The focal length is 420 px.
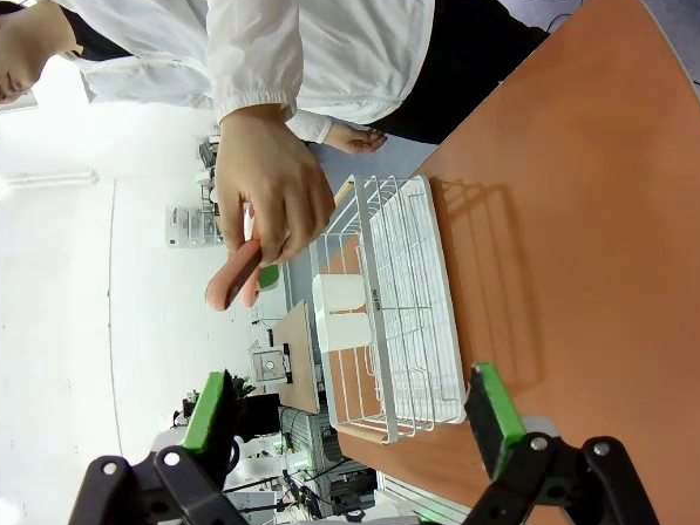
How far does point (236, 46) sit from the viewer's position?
0.35m

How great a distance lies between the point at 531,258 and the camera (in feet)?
1.64

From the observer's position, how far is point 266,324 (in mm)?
5071

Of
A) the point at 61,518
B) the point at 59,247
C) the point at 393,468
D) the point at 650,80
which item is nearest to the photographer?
the point at 650,80

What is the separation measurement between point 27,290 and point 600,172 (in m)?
5.39

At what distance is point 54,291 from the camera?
13.412 ft

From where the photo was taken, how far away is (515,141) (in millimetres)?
515

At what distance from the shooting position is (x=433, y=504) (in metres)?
0.84

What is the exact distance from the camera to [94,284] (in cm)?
432.7

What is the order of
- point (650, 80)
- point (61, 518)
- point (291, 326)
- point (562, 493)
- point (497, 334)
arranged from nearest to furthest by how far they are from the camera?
point (562, 493)
point (650, 80)
point (497, 334)
point (291, 326)
point (61, 518)

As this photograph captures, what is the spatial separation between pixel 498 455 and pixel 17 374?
532.1cm

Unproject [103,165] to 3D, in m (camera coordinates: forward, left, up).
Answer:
(4.639, 3.103, 1.236)

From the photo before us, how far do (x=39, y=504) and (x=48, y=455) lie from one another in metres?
0.64

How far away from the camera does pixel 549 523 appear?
429 mm

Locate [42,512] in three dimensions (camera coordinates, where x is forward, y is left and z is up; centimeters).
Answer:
(323.4, 347.8, -276.5)

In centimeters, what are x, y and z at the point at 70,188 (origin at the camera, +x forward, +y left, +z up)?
(450.4, 352.7, 96.3)

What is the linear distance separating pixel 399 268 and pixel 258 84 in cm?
50.0

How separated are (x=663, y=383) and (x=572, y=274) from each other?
6.46 inches

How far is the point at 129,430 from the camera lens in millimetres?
4011

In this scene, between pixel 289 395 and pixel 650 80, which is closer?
pixel 650 80

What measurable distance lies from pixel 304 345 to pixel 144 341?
3.06 metres

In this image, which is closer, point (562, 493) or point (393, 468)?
point (562, 493)

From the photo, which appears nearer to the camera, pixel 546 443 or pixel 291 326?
pixel 546 443
